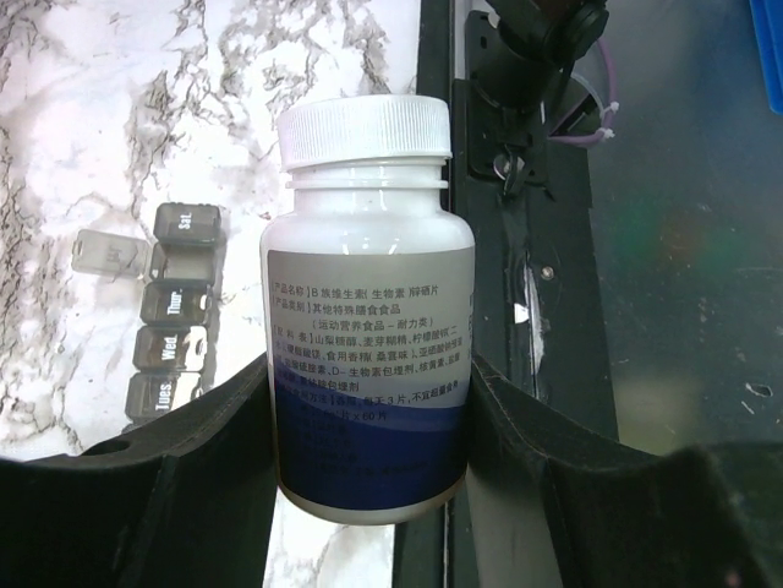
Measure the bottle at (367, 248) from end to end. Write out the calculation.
True size: about 8.8 cm
Edges: (367, 97), (367, 523)
Apparent size = 523 - 97 = 426 px
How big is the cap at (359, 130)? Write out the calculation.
True size: about 3.5 cm
Edges: (279, 137), (449, 123)
Apparent size = sqrt((449 - 279)^2 + (137 - 123)^2) = 171 px
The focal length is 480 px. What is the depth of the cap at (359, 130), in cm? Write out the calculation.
Depth = focal length * true size / apparent size = 480 * 3.5 / 171 = 9.8 cm
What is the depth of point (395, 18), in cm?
45.9
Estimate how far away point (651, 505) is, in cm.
4.3
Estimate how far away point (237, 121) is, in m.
0.38
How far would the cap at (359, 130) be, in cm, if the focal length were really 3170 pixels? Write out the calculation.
Depth = focal length * true size / apparent size = 3170 * 3.5 / 171 = 64.9 cm
